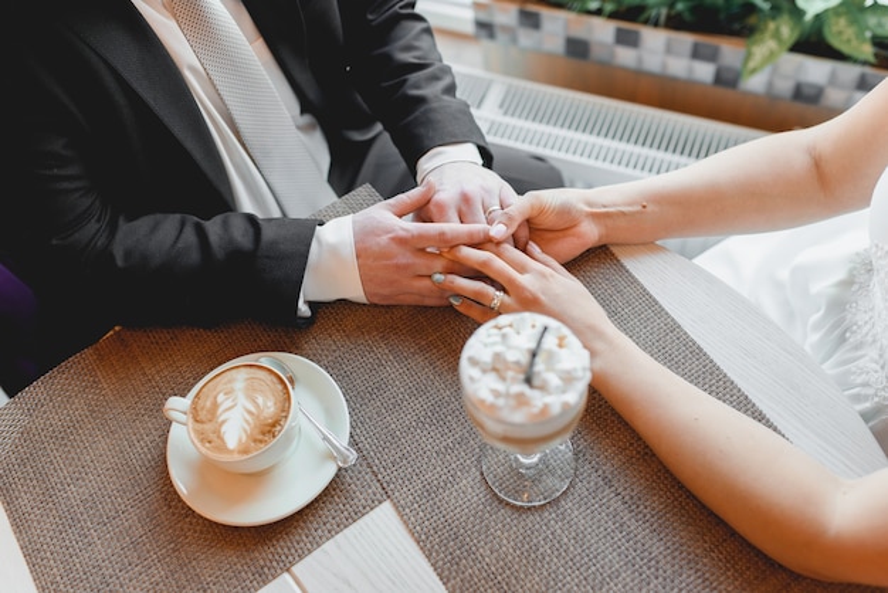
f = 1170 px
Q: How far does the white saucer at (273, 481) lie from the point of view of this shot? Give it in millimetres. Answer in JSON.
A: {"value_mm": 887}
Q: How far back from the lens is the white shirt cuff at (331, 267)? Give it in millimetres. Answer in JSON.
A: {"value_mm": 1009}
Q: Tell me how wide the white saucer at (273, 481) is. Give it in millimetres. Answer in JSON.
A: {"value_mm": 141}
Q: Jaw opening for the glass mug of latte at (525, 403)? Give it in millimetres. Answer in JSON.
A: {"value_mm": 83}
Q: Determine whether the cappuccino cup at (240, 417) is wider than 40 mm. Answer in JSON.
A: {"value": true}
